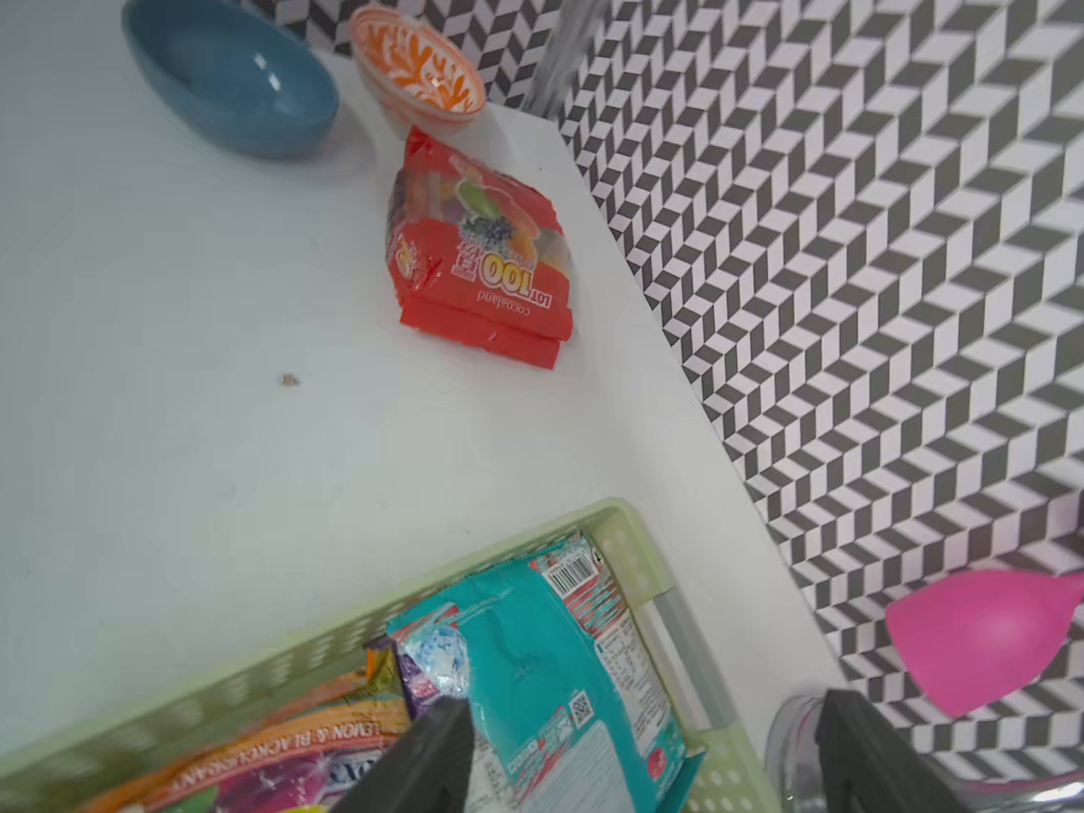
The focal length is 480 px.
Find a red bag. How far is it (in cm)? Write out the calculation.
Position in the image: (475, 238)
Edge pixels: (388, 220), (566, 273)
Apparent size = √((566 - 388)² + (273 - 220)²) = 186 px
Actual size ≈ 14.3 cm
Distance = focal length · actual size / apparent size = 480 · 14.3 / 186 = 36.9 cm
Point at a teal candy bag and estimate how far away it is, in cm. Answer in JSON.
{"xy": [527, 638], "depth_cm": 25.6}
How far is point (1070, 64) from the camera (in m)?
0.309
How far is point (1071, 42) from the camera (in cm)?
30.7
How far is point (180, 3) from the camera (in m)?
0.346
